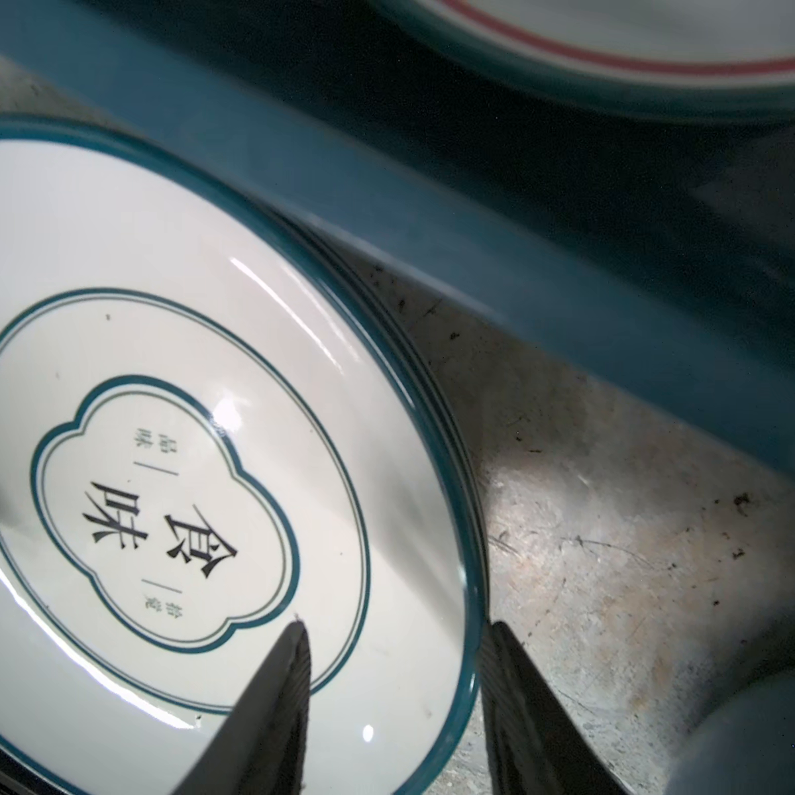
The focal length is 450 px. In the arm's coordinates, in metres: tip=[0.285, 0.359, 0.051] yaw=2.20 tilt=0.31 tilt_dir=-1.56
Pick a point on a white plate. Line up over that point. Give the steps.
White plate: pixel (121, 423)
Where the gripper would land: (406, 588)
Gap right in the picture ~ -0.084 m
Gap up in the picture ~ 0.031 m
Picture right, in the arm's axes = (cos(yaw), sin(yaw)) = (cos(2.20), sin(2.20)) = (-0.589, 0.808)
Picture up, in the arm's axes = (-sin(yaw), cos(yaw)) = (-0.808, -0.589)
Move = gap right * picture right + gap up * picture up = -0.084 * (-0.589, 0.808) + 0.031 * (-0.808, -0.589) = (0.024, -0.086) m
Target = tip + move = (0.285, 0.359) + (0.024, -0.086) = (0.309, 0.273) m
Distance to move = sqrt(0.024**2 + (-0.086)**2) = 0.089 m
Lined up before moving (within 0.02 m)? 0.089 >= 0.02, so no
